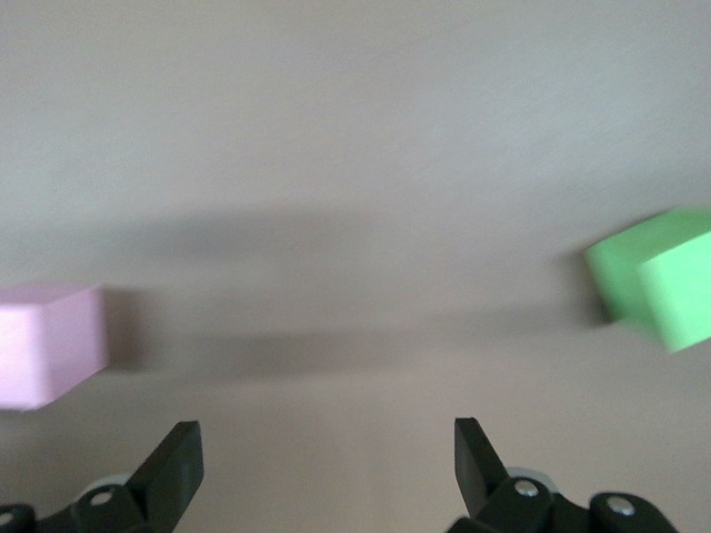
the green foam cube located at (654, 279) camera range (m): 0.235
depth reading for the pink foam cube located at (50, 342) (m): 0.267
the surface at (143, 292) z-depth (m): 0.303
